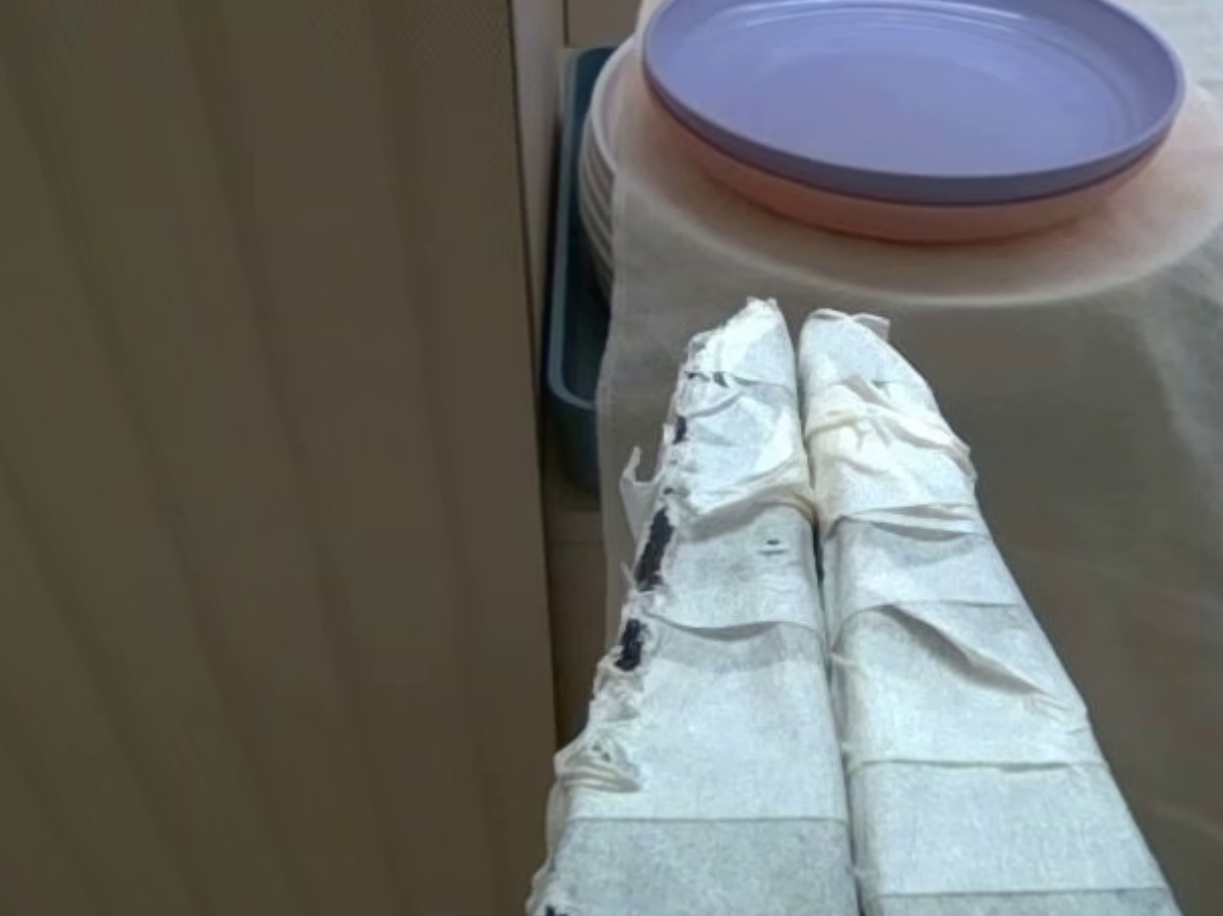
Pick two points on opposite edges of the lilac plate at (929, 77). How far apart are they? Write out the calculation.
Actual size ~ 19.2 cm
Edge pixels: (645, 56), (1180, 97)
Apparent size = sqrt((1180 - 645)**2 + (97 - 56)**2) = 537 px
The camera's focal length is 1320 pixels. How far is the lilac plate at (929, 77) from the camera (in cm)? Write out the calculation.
Depth = focal length * actual size / apparent size = 1320 * 19.2 / 537 = 47.2 cm
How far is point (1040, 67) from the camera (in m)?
0.512
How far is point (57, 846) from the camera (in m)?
0.528
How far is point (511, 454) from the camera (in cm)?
38.9
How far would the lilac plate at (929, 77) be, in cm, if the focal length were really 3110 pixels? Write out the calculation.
Depth = focal length * actual size / apparent size = 3110 * 19.2 / 537 = 111.2 cm
